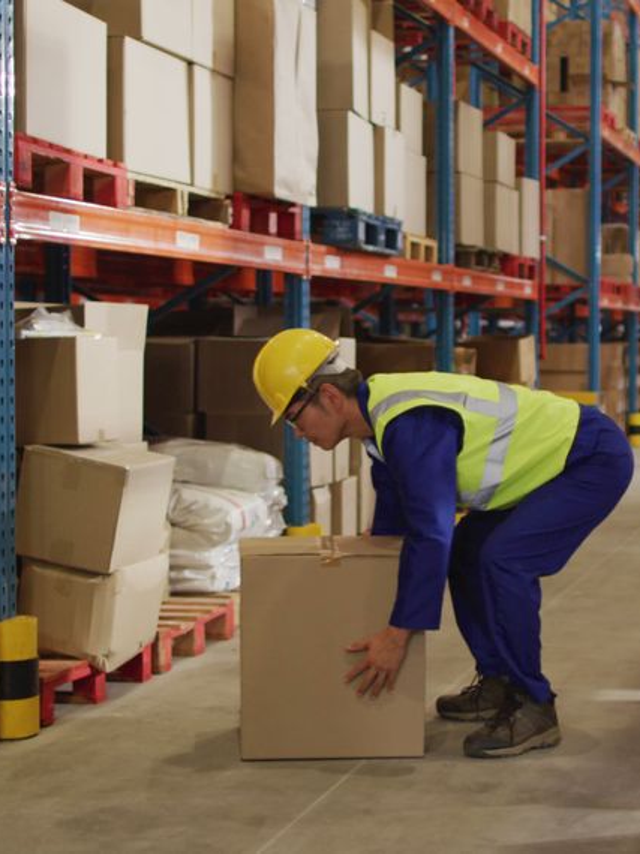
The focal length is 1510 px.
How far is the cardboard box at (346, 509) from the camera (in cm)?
785.5
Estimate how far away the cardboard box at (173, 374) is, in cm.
716.4
